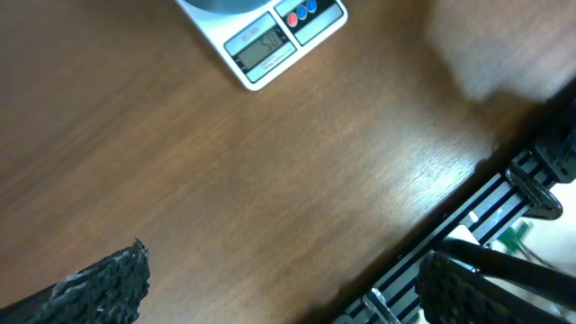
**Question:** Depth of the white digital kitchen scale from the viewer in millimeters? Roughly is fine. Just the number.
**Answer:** 332

